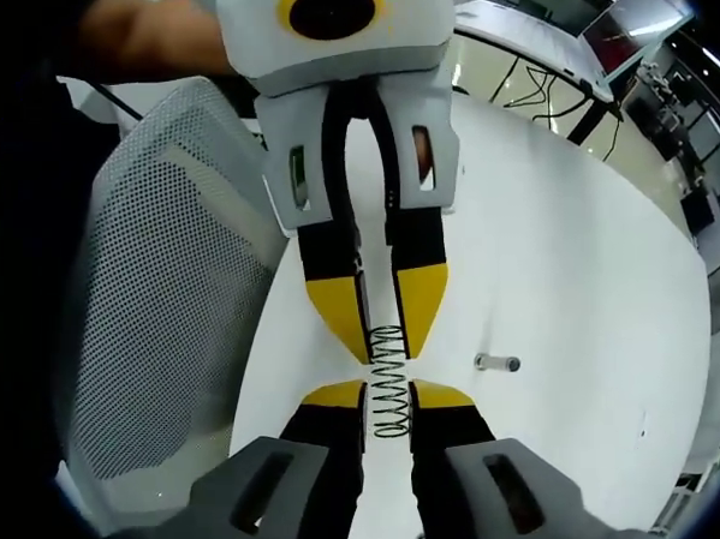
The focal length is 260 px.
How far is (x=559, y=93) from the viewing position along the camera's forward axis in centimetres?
113.7

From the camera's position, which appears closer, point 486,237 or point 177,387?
point 177,387

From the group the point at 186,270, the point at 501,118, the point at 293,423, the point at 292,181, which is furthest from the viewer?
the point at 501,118

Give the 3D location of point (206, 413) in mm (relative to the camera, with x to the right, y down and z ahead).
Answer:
(-165, 149, 200)

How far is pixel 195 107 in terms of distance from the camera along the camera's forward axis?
13.1 cm

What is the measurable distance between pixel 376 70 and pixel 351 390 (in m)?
0.13

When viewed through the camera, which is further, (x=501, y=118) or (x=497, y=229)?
(x=501, y=118)

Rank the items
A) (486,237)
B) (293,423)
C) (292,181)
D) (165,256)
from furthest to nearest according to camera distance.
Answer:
(486,237)
(165,256)
(292,181)
(293,423)

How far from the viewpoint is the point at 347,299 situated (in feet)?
0.34

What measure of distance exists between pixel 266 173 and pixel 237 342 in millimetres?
215

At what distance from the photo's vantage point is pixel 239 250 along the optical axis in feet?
0.79

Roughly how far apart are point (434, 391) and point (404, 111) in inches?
4.38

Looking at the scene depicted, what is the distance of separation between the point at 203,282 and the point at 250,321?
80mm

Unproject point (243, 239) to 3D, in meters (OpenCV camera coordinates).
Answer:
(-0.119, -0.030, 0.239)

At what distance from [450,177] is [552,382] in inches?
9.63

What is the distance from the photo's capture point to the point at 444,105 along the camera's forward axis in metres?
0.08

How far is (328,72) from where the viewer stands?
0.238ft

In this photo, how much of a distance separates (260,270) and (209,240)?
77 mm

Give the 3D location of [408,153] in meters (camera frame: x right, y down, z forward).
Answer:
(0.018, -0.044, 0.089)

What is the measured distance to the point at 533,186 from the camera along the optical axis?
0.26m

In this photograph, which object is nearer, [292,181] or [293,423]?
[293,423]

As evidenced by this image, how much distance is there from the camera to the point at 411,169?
0.295 ft

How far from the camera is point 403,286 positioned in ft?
0.32
